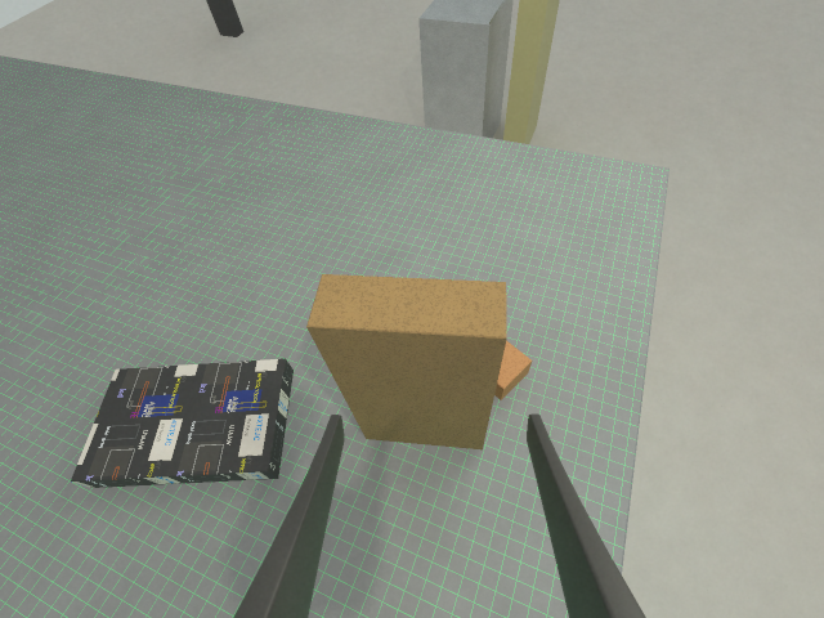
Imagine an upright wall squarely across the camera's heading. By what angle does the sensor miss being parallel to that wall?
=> 56°
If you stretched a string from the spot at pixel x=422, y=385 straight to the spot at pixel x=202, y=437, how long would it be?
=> 0.26 m
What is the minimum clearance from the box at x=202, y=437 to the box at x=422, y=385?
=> 0.09 m
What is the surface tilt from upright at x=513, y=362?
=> 90°
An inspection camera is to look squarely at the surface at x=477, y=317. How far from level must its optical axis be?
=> 90°
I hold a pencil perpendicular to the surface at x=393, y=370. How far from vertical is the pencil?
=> 90°
